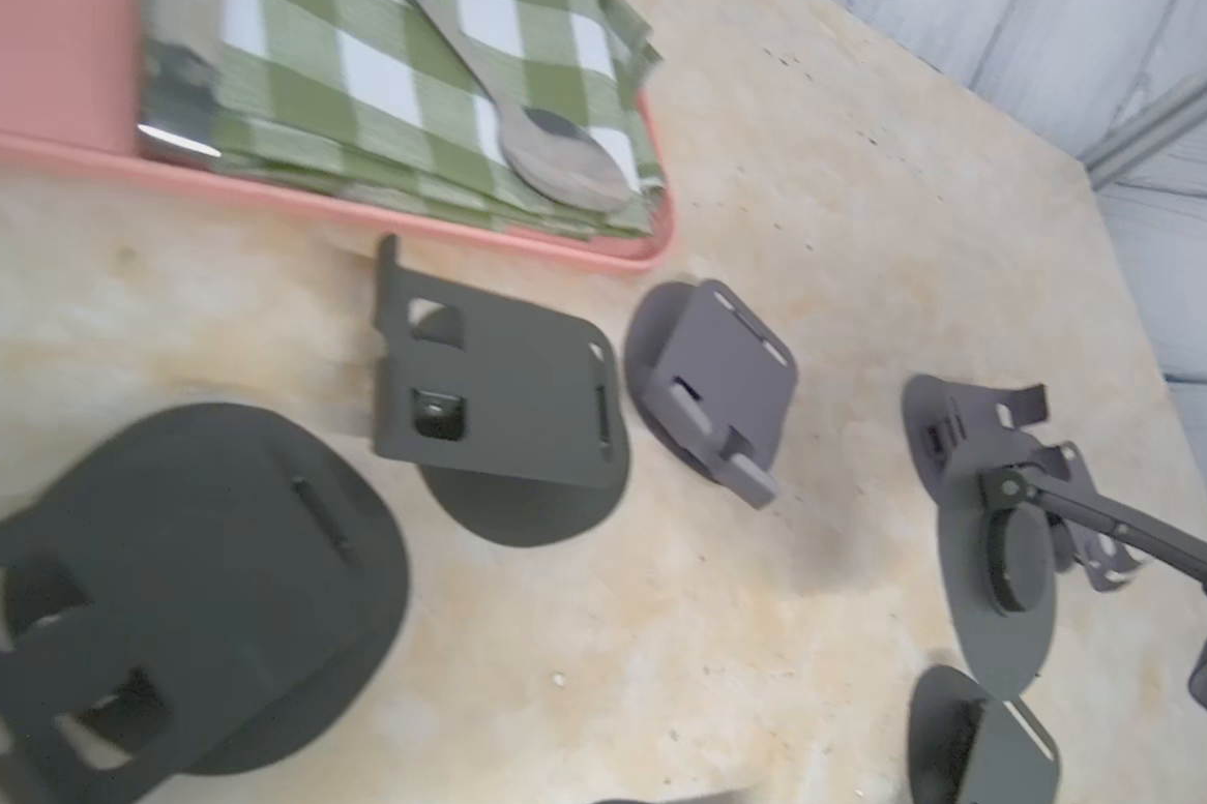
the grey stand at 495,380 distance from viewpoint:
20.9 centimetres
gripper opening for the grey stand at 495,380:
8.1 centimetres
